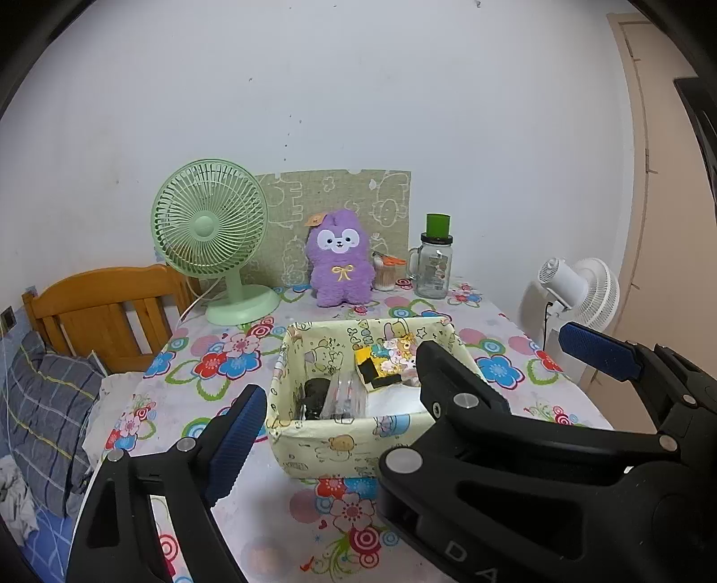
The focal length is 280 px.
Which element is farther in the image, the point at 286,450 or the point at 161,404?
the point at 161,404

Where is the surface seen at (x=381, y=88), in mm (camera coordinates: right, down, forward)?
(47, -534, 493)

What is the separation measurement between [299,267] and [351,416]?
1.647 ft

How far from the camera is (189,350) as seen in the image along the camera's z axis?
43.0cm

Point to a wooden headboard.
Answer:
(103, 310)

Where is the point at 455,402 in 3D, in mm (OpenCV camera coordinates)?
(25, 24, 68)

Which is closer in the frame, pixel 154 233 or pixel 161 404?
pixel 161 404

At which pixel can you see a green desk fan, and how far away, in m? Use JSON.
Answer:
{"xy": [211, 233], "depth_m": 0.387}

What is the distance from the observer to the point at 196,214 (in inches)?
14.45

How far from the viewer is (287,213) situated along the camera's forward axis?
1.996 feet

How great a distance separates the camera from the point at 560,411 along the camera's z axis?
29.0cm

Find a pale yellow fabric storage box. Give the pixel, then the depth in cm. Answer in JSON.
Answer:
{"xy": [314, 442], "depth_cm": 19.2}

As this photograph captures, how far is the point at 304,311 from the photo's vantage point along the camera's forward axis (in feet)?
1.84

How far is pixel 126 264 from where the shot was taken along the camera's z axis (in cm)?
56.0

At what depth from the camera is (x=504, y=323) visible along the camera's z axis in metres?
0.51

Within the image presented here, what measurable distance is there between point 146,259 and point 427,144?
2.612 feet

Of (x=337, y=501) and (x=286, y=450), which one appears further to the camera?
(x=337, y=501)

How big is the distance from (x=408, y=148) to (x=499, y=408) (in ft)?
2.19

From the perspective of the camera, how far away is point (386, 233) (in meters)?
0.67

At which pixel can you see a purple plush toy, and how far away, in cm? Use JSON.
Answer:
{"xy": [341, 265], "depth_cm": 55.7}

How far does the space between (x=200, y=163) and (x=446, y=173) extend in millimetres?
562
